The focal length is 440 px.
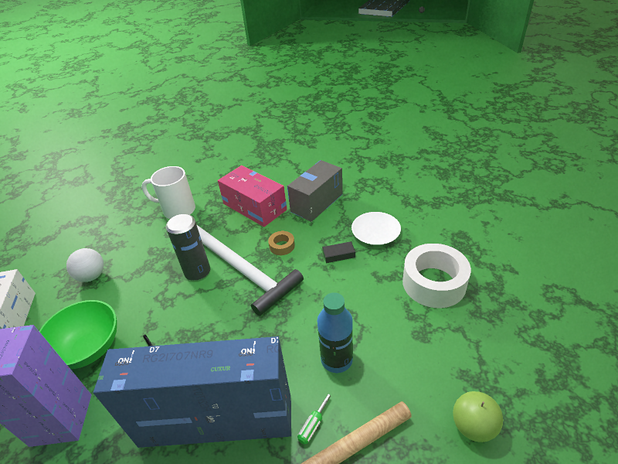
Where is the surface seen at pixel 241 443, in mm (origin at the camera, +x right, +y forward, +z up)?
(-97, 630, -303)

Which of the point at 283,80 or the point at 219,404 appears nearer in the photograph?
the point at 219,404

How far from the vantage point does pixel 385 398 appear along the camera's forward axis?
26.15 inches

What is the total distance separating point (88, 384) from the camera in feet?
2.351

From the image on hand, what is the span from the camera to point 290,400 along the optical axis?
66.9cm

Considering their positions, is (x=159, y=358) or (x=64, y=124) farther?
(x=64, y=124)

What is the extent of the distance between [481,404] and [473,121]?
0.888 metres

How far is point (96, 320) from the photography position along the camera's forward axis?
795 millimetres

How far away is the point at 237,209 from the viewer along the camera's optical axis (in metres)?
1.009

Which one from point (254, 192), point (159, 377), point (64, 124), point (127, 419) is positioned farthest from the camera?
point (64, 124)

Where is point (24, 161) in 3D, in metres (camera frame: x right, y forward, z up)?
(-0.813, 1.254, 0.202)

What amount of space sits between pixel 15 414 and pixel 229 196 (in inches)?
22.36

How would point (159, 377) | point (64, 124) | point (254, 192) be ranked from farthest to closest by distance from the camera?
point (64, 124)
point (254, 192)
point (159, 377)

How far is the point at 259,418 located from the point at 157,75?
1441 millimetres

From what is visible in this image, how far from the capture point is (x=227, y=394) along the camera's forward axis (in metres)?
0.543

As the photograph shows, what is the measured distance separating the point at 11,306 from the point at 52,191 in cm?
43.9

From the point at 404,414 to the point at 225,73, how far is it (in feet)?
4.529

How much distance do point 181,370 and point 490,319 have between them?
515mm

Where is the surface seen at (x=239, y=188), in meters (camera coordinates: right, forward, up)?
(-0.154, 0.967, 0.096)

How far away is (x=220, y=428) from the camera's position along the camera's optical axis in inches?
23.77

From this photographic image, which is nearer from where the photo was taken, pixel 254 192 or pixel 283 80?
pixel 254 192

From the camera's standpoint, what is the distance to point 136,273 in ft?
2.936

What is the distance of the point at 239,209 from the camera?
1.003 metres
